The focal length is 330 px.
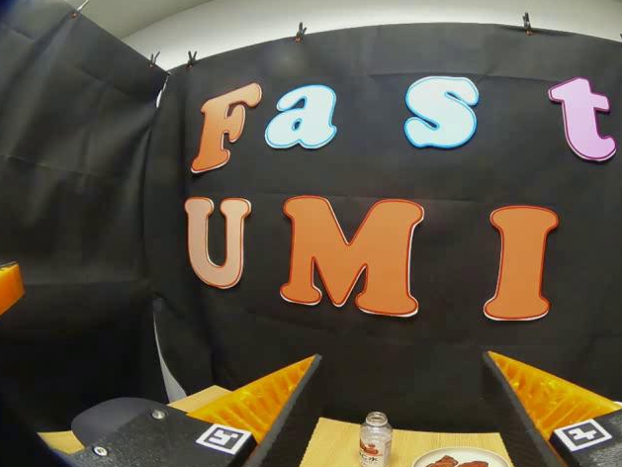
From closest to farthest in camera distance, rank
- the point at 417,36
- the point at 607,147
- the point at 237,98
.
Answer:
1. the point at 607,147
2. the point at 417,36
3. the point at 237,98

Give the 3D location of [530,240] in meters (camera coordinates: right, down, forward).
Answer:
(0.491, 0.026, 0.595)

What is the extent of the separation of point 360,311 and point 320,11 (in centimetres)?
119.8

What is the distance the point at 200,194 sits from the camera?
0.98 m

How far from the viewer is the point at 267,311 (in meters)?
0.88

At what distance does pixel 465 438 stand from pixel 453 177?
747 millimetres

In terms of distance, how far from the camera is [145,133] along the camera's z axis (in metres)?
1.08

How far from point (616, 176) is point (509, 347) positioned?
0.56 m

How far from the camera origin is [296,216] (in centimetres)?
83.7

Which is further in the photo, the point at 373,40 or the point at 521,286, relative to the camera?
the point at 373,40

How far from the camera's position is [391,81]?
29.49 inches

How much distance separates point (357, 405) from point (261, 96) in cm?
106.2

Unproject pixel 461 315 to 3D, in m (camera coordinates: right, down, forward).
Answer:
(0.339, 0.224, 0.661)

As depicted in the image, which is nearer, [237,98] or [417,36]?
[417,36]

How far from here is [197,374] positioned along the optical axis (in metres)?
1.02

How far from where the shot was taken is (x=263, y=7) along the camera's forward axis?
108.2cm

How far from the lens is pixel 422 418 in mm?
690

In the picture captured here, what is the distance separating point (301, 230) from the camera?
0.83m

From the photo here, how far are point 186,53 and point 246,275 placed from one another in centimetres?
121.1

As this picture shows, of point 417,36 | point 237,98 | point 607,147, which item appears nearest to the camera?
point 607,147

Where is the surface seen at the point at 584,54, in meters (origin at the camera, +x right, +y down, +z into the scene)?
(0.744, -0.603, 0.516)

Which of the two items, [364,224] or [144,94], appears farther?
[144,94]

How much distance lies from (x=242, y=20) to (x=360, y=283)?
4.434ft
